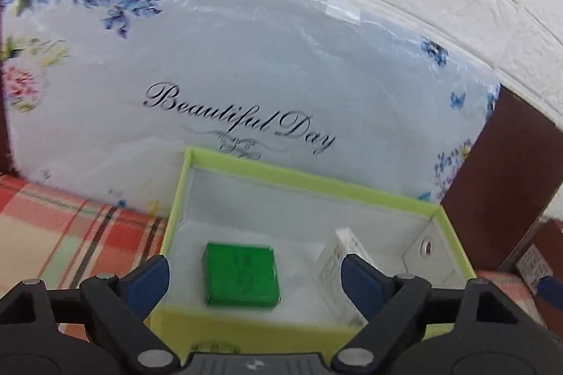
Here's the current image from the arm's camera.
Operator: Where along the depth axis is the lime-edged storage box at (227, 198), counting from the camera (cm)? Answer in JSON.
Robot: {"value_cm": 32.5}
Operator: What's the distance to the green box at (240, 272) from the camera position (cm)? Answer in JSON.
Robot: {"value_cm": 28.8}
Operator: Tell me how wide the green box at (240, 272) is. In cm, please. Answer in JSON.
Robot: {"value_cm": 6.2}
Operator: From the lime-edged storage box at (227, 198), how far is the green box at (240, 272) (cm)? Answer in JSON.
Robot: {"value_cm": 7.4}
